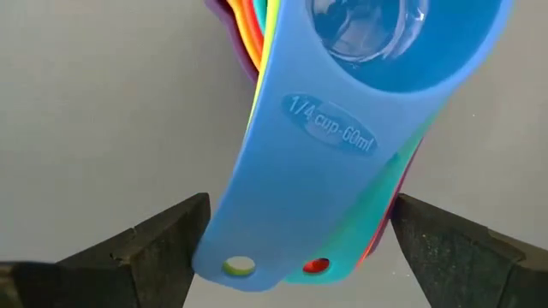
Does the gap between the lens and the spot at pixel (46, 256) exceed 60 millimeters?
yes

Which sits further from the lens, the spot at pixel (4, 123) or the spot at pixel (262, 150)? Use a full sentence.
Out of the spot at pixel (262, 150) and the spot at pixel (4, 123), the one further from the camera is the spot at pixel (4, 123).

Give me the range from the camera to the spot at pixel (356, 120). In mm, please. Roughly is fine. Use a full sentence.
Looking through the camera, the spot at pixel (356, 120) is about 68 millimeters away.

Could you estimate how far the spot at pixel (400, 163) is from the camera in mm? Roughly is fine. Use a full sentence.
The distance between the lens and the spot at pixel (400, 163) is 80 millimeters.

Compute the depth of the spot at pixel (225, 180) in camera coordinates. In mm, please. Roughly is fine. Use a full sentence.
From the viewpoint of this photo, the spot at pixel (225, 180) is 139 millimeters away.

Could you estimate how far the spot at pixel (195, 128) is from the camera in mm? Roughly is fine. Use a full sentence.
The camera is separated from the spot at pixel (195, 128) by 131 millimeters.

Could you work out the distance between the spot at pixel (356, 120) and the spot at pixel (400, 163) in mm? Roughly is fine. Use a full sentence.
A straight line from the spot at pixel (356, 120) to the spot at pixel (400, 163) would be 23 millimeters long.

